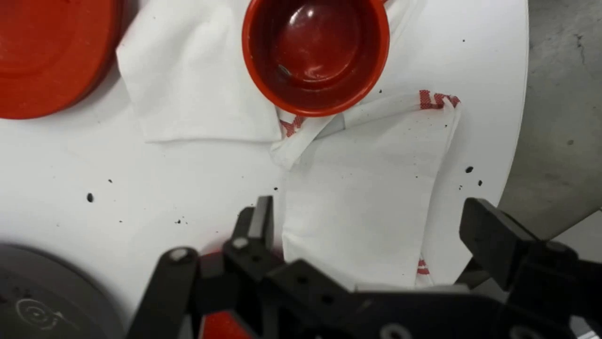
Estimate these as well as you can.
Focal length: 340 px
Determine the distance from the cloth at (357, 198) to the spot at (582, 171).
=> Approximately 112.8 cm.
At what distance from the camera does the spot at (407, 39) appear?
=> Around 29.6 cm.
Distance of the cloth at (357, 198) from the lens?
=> I'd estimate 35.5 cm.
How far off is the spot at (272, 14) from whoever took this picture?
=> About 26.6 cm from the camera.
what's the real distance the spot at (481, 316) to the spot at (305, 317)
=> My estimate is 4.5 cm.
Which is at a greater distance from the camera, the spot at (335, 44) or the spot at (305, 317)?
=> My answer is the spot at (335, 44).
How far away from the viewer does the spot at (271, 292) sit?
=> It's roughly 9.4 cm from the lens.
